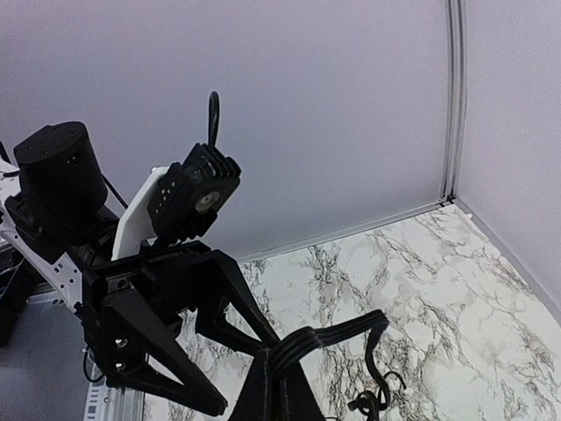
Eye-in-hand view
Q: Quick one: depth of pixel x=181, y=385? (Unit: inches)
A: 5.6in
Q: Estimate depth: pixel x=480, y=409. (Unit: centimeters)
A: 28.1cm
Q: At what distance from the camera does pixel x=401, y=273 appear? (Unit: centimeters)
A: 51.5cm
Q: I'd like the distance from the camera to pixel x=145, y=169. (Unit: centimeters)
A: 55.2cm
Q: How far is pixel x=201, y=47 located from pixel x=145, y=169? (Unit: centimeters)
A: 25.5cm
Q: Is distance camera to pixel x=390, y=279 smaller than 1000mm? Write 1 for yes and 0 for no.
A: 1
